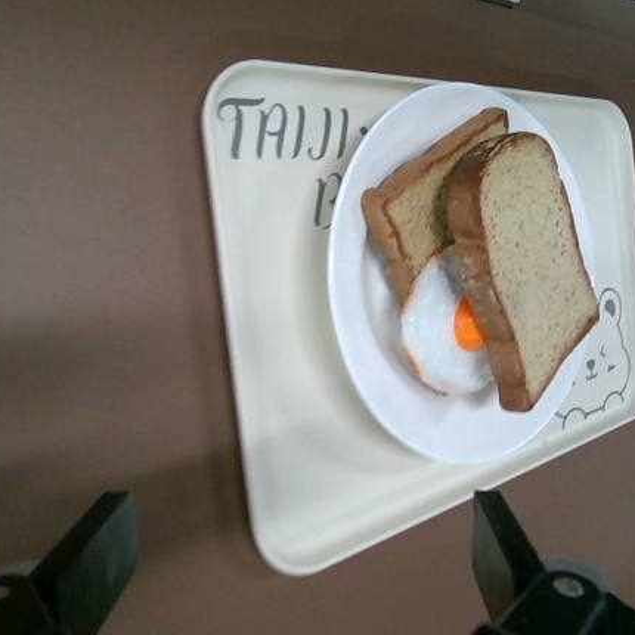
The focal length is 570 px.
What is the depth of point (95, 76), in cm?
25.2
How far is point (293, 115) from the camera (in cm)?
30.7
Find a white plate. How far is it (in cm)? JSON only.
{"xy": [452, 428], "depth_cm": 34.0}
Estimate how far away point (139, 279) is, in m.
0.261
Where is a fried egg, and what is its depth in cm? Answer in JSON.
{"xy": [443, 340], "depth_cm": 32.2}
